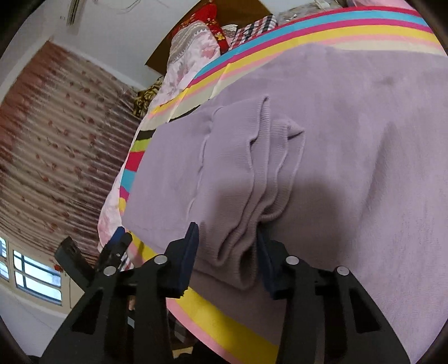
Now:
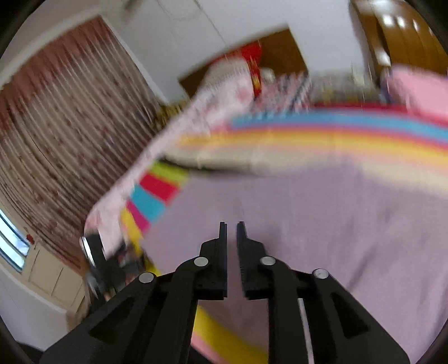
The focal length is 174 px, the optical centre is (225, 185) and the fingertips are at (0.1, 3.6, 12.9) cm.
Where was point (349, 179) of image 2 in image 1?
[320, 61]
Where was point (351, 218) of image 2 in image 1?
[340, 103]
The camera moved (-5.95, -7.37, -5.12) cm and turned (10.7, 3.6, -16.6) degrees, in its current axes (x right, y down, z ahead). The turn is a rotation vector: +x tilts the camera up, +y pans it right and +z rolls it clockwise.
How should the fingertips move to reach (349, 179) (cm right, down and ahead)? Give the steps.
Same point in image 1: (320, 61)
Lens distortion: too large to triangulate
Depth ≈ 22.5 cm
Right of the camera ≈ 19.7 cm
Down from the camera ≈ -1.0 cm
Offset = (right, down, depth) − fingertips = (19.7, -1.0, 22.5) − (0.1, 3.6, 12.9) = (19.6, -4.6, 9.6) cm
Between the fingers? no
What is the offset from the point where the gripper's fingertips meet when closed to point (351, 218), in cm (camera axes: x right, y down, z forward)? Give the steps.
Same point in image 1: (340, 103)
Lens distortion: too large to triangulate
Depth ≈ 18.9 cm
Right of the camera ≈ 17.3 cm
Down from the camera ≈ 4.6 cm
Offset = (right, down, depth) − fingertips = (17.3, 4.6, 18.9) − (0.1, 3.6, 12.9) = (17.2, 1.0, 6.0) cm
Between the fingers? no
